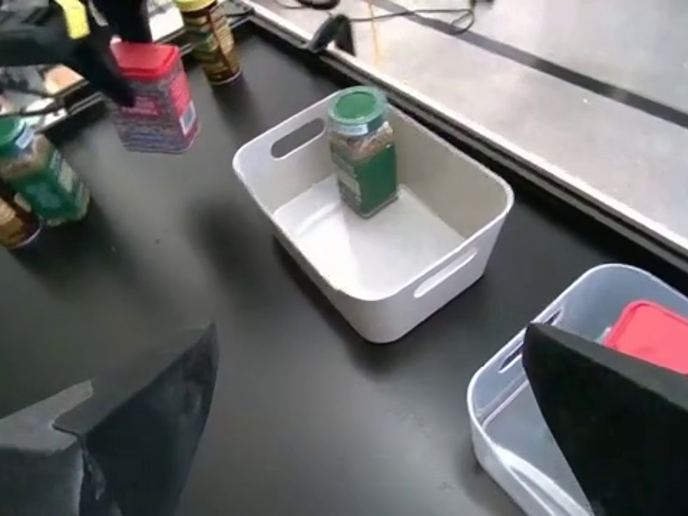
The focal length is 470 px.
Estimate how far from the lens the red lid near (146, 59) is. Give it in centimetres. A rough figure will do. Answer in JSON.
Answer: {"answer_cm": 38}
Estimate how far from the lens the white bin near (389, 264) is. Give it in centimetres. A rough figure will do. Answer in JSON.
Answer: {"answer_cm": 39}
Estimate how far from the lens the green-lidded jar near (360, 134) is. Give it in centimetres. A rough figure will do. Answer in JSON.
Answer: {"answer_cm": 35}
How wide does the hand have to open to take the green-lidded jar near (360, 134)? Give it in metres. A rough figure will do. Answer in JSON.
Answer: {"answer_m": 0.05}
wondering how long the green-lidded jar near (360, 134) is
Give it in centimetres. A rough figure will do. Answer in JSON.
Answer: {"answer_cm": 11}
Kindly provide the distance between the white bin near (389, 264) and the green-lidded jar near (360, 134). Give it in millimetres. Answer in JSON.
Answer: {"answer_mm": 110}
